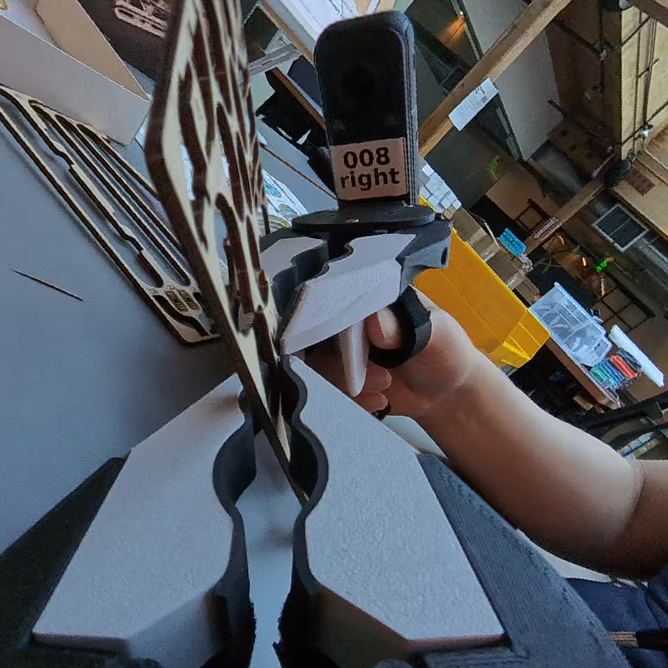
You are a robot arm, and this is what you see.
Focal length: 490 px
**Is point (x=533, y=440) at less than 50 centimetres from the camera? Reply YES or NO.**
YES

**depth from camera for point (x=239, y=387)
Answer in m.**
0.115 metres

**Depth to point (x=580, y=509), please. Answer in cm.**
35.8 centimetres

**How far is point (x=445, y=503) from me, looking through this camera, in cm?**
8.3 centimetres

